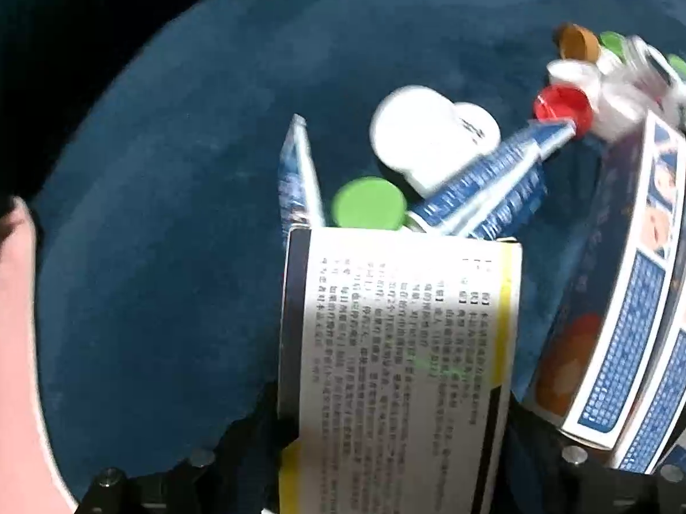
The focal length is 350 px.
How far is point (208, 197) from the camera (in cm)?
16.6
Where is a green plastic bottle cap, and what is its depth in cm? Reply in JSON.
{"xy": [370, 203], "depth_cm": 13.9}
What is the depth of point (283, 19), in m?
0.208
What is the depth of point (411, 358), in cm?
9.2
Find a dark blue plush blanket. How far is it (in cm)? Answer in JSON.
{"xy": [159, 278], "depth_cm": 15.4}
